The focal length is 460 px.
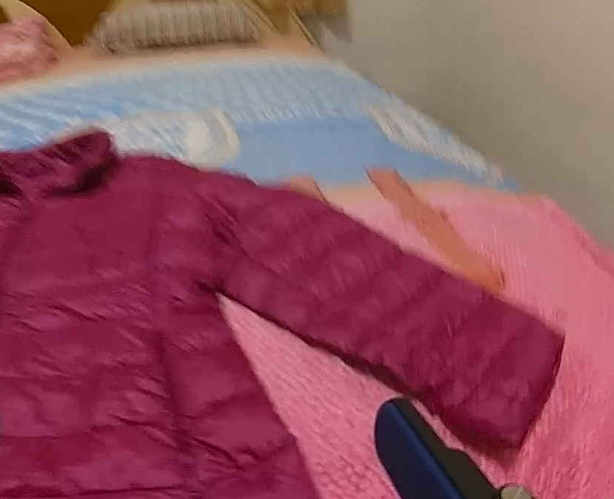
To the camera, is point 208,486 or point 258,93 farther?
point 258,93

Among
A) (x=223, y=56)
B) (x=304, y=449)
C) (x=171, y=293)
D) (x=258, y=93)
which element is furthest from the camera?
(x=223, y=56)

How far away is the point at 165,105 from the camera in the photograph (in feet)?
2.810

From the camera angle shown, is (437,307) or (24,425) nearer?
(24,425)

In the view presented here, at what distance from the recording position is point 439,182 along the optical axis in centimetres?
61.5

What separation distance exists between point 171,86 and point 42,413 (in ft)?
2.957

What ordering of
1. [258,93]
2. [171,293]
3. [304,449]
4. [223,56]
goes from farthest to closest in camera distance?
1. [223,56]
2. [258,93]
3. [171,293]
4. [304,449]

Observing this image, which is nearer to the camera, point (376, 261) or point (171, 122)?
point (376, 261)

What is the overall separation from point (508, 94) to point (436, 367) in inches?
64.09

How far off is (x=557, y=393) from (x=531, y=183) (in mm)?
1478

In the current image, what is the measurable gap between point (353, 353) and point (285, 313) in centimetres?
6.5

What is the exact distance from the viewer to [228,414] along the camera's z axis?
25.8 cm

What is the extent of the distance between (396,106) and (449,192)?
44.8cm

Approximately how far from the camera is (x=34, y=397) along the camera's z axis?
0.247m

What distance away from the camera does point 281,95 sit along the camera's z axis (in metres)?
0.930

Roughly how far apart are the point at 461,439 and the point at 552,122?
1.478 meters

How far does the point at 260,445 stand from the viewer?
0.241 meters

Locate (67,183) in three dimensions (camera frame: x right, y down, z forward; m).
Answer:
(-0.275, -0.081, 0.474)

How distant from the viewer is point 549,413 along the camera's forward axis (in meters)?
0.284

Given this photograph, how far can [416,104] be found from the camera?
224.5 cm

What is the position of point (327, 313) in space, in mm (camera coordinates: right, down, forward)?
(16, 49, 351)

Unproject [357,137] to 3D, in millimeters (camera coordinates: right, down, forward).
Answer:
(88, -182, 731)

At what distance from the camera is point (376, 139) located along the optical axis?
72.6cm
